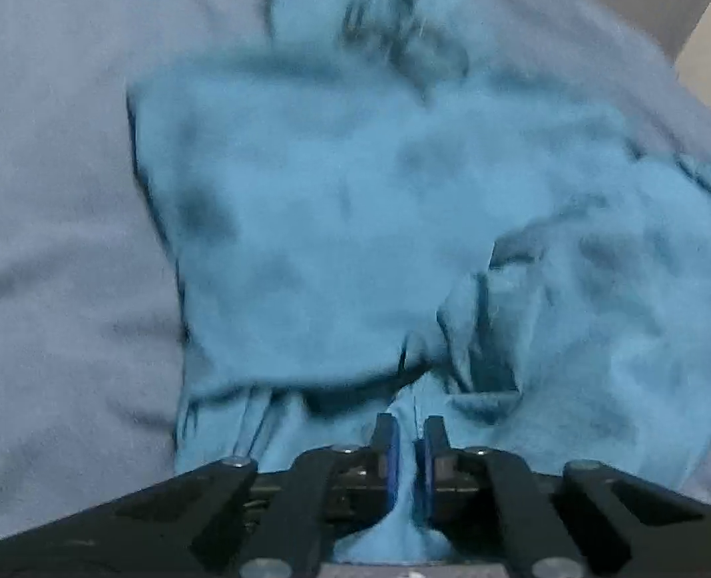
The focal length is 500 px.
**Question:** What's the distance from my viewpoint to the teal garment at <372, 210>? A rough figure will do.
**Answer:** 0.36 meters

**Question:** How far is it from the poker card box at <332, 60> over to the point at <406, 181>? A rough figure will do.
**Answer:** There isn't a poker card box in this view.

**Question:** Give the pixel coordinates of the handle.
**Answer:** I'd need a view that shows the handle, and this one doesn't.

